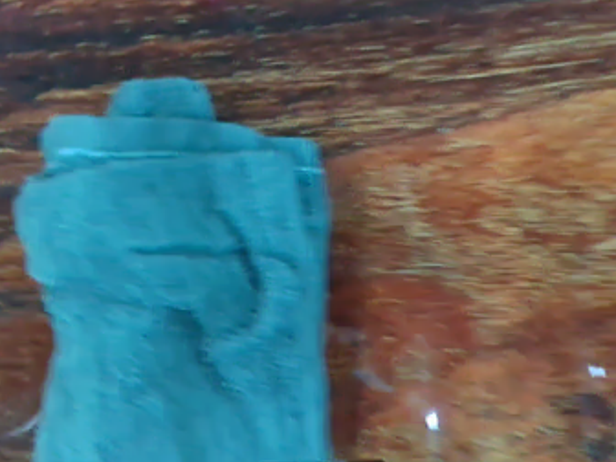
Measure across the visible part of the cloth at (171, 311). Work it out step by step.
Real span ≈ 10.6 cm
Edge pixels: (50, 316), (323, 305)
Apparent span = √((323 − 50)² + (316 − 305)²) = 273 px
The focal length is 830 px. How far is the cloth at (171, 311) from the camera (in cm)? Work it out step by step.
Distance from the camera = focal length × real span ÷ apparent span = 830 × 10.6 ÷ 273 = 32.2 cm
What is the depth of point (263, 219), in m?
0.325
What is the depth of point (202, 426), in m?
0.326
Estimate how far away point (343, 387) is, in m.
0.366
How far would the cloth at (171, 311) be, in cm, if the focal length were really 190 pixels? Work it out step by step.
Distance from the camera = focal length × real span ÷ apparent span = 190 × 10.6 ÷ 273 = 7.4 cm
